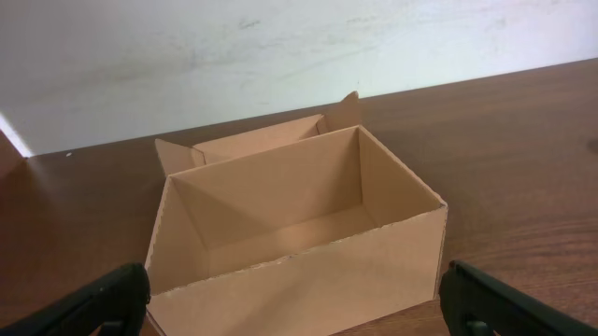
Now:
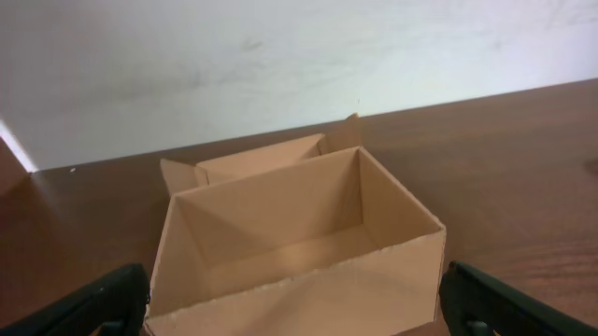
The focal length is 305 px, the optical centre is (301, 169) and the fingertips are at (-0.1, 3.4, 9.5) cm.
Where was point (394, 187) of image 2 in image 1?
[395, 164]
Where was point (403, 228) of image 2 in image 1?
[404, 206]
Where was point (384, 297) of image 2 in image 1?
[384, 275]
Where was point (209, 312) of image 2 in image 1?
[206, 290]
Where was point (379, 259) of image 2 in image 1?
[379, 235]
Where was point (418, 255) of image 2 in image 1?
[419, 232]
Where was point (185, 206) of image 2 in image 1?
[181, 187]
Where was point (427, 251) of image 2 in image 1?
[429, 229]
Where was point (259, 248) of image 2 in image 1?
[258, 229]
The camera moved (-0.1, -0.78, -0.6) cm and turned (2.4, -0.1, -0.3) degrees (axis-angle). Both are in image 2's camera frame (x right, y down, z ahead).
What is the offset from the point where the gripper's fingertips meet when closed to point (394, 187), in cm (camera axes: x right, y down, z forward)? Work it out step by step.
Same point in image 1: (395, 164)
Lens distortion: small, but the parallax is too slight for a reliable depth
Estimated depth: about 25.4 cm
Right of the camera = (x - centre x) * depth / focal length = (394 - 301) * 25.4 / 305 = 7.7 cm
Down from the camera = (y - centre y) * depth / focal length = (187 - 169) * 25.4 / 305 = 1.5 cm
From the fingertips = (right, down, depth) - fingertips = (7.7, 1.5, 25.4) - (-0.1, 3.4, 9.5) = (7.8, -1.9, 15.9) cm
Would the fingertips close on that exact spot? no
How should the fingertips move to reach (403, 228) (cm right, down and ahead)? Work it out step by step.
Same point in image 1: (404, 206)
Lens distortion: small
With the camera's turn undone = (404, 206) rotated by (-2.4, 0.1, 0.3) degrees = (405, 220)
Parallax in y = 220 - 228 = -8 px, too small to triangulate
Estimated depth: about 25.7 cm
Right of the camera = (x - centre x) * depth / focal length = (403 - 301) * 25.7 / 305 = 8.6 cm
Down from the camera = (y - centre y) * depth / focal length = (228 - 169) * 25.7 / 305 = 5.0 cm
From the fingertips = (right, down, depth) - fingertips = (8.6, 5.0, 25.7) - (-0.1, 3.4, 9.5) = (8.7, 1.6, 16.2) cm
Would the fingertips close on that exact spot? no
